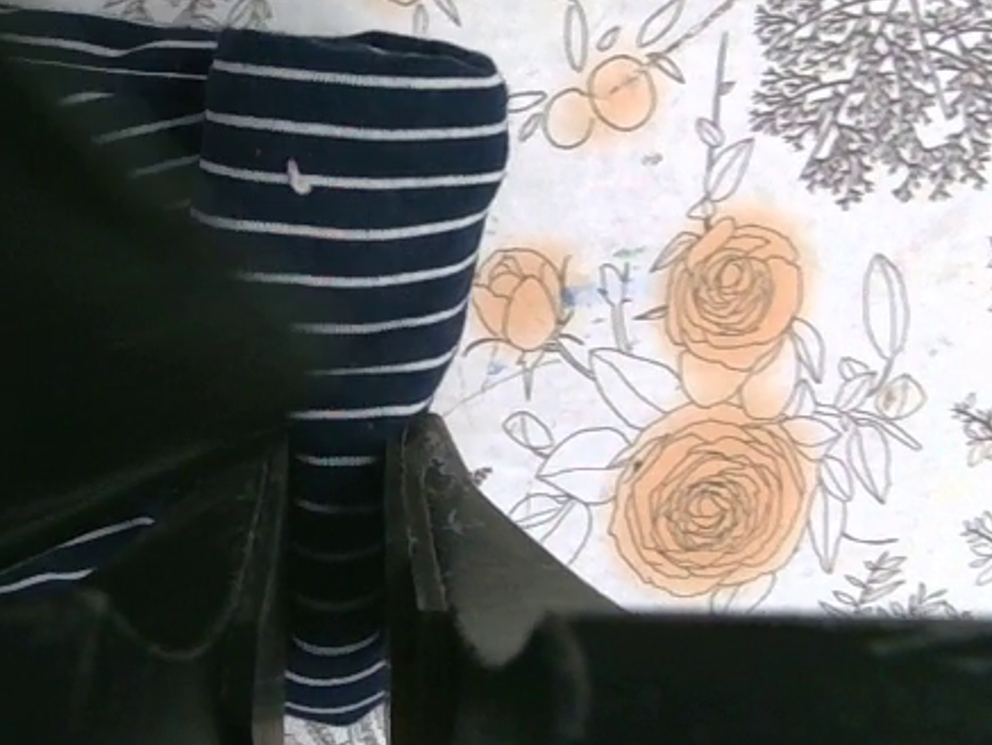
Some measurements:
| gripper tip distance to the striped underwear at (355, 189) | 4.2 centimetres |
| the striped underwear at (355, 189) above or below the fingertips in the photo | above |
